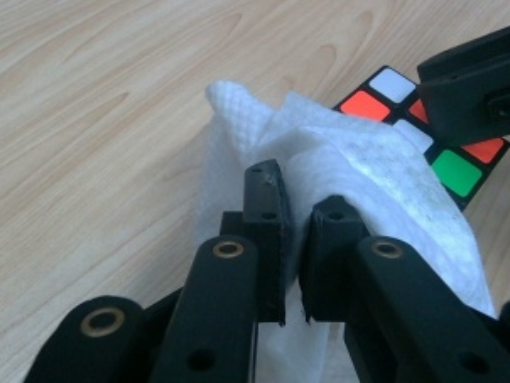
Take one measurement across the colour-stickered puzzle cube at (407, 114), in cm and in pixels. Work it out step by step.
Actual span ≈ 5.5 cm
Endpoints: (365, 81), (487, 177)
Span in the image = √((487 − 365)² + (177 − 81)²) = 155 px
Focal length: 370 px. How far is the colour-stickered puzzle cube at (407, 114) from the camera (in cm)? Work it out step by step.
Depth = focal length × actual span / span in the image = 370 × 5.5 / 155 = 13.1 cm
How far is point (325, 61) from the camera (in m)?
0.229
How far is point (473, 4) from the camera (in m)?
0.269
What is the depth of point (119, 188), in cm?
17.6
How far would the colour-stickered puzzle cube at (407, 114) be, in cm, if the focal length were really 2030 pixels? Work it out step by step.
Depth = focal length × actual span / span in the image = 2030 × 5.5 / 155 = 72.0 cm
